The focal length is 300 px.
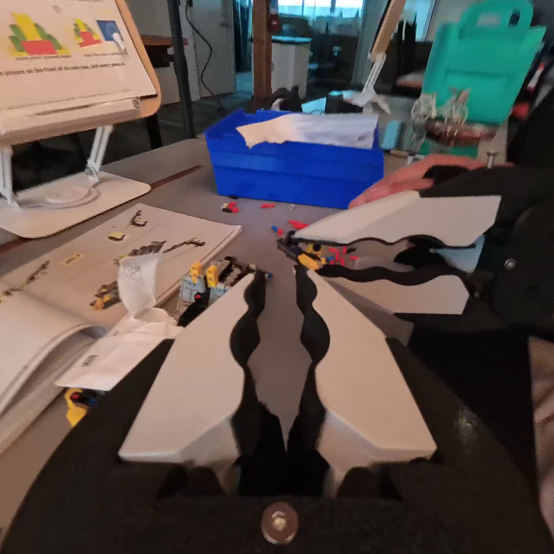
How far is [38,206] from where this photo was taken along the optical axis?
1.667 ft

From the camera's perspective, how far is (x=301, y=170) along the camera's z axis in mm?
512

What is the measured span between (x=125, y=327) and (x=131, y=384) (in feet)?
0.681

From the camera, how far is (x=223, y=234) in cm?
45.5

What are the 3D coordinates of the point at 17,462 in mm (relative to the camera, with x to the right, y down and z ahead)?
(-180, 130, 202)

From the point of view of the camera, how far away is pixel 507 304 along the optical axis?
169 millimetres

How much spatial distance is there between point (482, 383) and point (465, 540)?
24.2 centimetres

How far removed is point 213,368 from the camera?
0.083 metres

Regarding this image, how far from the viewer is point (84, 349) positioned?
0.847 feet

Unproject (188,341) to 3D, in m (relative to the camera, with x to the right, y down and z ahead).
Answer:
(-0.027, 0.021, 0.093)

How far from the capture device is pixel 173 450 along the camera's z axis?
0.061 meters

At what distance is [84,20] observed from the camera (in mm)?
452

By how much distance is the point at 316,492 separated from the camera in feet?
0.614

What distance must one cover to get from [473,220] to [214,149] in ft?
1.472

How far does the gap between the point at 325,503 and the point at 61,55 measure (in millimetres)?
565

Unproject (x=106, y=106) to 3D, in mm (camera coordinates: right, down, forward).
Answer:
(-232, -225, 449)
